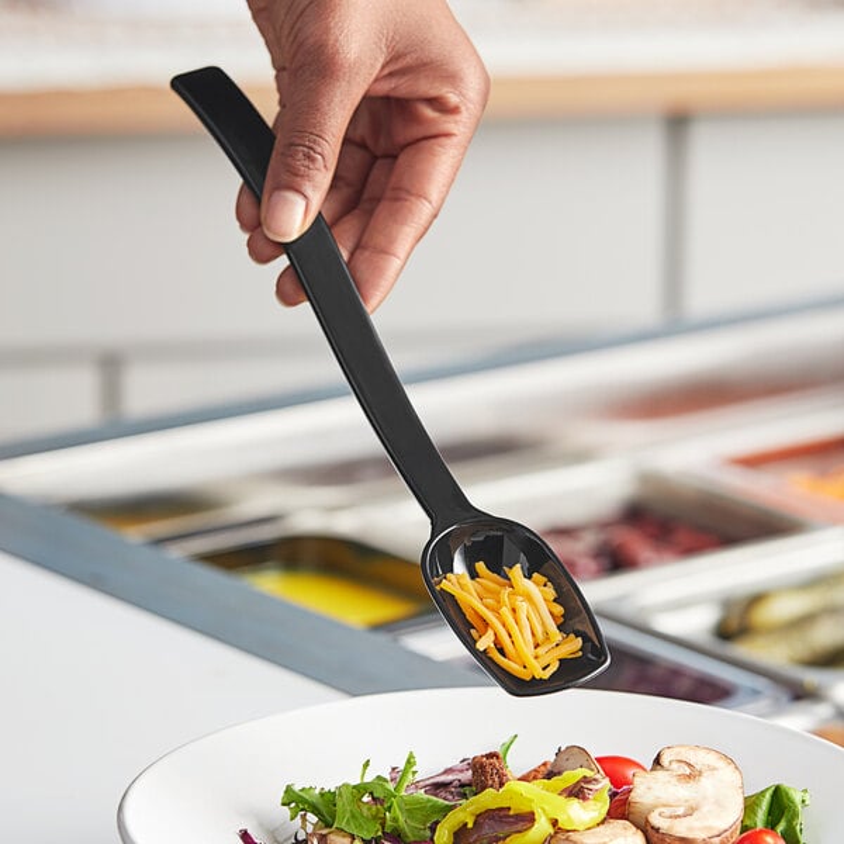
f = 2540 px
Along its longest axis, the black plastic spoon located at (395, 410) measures 26.3 cm.
